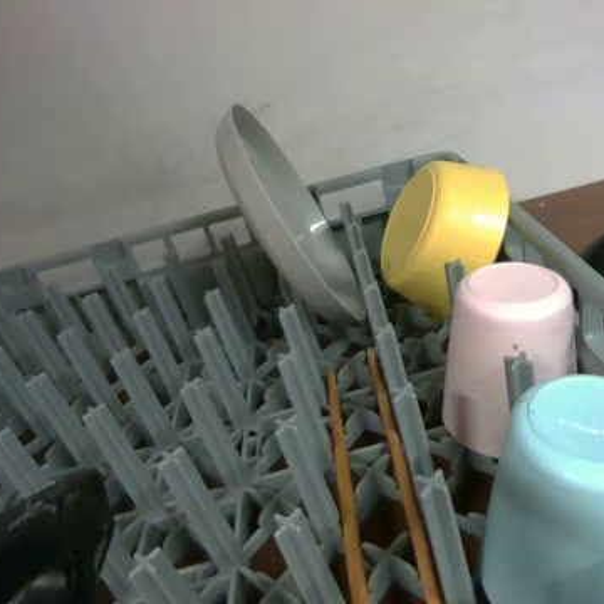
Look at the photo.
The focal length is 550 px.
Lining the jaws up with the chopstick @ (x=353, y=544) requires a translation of one centimetre to the left and fifteen centimetres down.
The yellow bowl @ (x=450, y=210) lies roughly twenty-eight centimetres from the fingertips.
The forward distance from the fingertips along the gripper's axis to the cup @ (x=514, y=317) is fifteen centimetres.
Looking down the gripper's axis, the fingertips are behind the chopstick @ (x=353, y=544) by eleven centimetres.
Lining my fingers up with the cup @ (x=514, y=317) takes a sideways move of six centimetres to the right.
